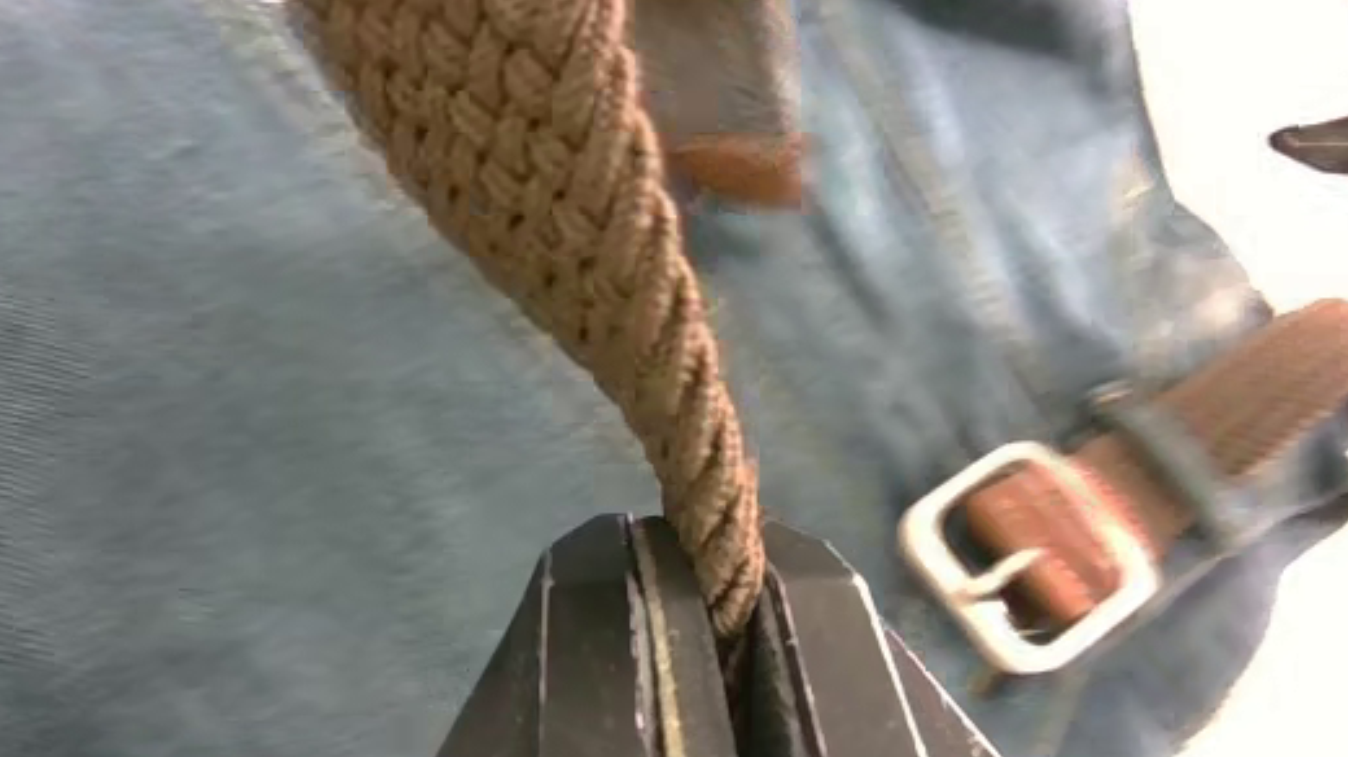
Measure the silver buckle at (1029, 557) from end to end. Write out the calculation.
Real size ≈ 4.7 cm
Endpoints: (962, 473), (1096, 641)
Size in the image = sqrt((1096 - 962)^2 + (641 - 473)^2) = 215 px
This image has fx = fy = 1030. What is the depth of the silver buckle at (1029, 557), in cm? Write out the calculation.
Distance = focal length * real size / size in the image = 1030 * 4.7 / 215 = 22.5 cm
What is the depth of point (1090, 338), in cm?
28.3
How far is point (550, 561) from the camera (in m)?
0.077
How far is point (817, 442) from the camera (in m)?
0.231
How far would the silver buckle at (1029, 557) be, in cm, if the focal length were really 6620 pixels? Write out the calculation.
Distance = focal length * real size / size in the image = 6620 * 4.7 / 215 = 144.7 cm
